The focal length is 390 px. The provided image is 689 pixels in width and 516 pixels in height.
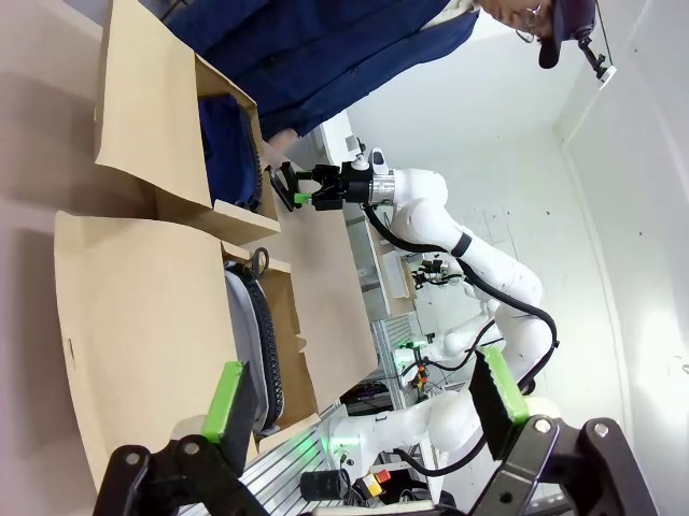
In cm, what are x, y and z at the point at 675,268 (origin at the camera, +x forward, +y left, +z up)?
(214.4, -245.0, -3.3)

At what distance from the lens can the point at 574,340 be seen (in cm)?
313.8

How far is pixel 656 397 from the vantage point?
8.010ft

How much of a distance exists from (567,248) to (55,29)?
3887mm

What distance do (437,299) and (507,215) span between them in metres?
1.110

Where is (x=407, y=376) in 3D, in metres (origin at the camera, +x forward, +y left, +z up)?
(2.213, -0.371, -0.666)

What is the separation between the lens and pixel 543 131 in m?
3.548

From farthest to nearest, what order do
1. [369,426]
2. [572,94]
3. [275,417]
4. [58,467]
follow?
1. [572,94]
2. [369,426]
3. [275,417]
4. [58,467]

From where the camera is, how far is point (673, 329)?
2.213 m

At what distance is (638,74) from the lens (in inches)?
80.14

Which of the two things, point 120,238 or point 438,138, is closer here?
point 120,238

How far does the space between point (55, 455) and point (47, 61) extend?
0.403m

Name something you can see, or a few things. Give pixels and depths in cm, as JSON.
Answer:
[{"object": "box", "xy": [141, 324], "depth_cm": 29.4}]

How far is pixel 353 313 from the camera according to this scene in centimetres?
111.2

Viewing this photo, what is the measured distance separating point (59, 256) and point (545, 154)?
4.140 metres

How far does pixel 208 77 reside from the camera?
52.2cm

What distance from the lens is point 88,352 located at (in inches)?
9.52

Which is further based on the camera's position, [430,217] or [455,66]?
[455,66]
